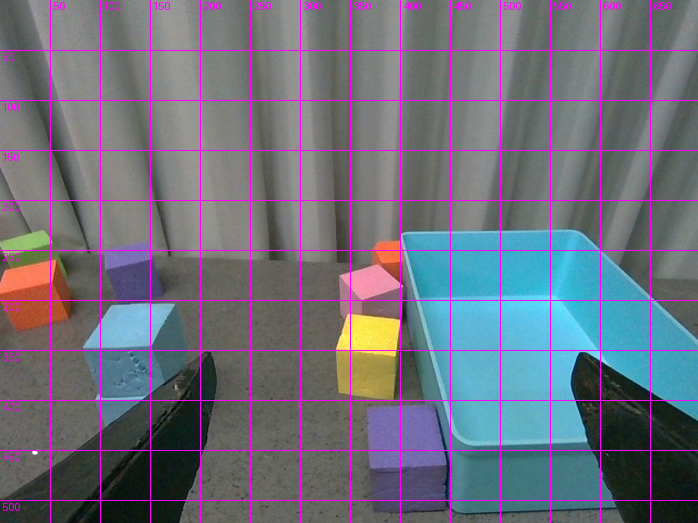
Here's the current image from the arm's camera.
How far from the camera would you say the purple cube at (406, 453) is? Around 331 mm
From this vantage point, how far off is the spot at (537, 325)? Around 557 mm
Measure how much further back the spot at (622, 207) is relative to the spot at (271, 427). Around 215 mm
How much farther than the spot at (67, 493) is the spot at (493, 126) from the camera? Around 534 mm
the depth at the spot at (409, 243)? Around 576 mm
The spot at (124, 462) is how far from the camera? Around 66 mm
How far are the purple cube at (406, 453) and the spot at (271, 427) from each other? Around 152 mm
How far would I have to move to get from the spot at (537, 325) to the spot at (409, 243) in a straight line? Around 195 mm
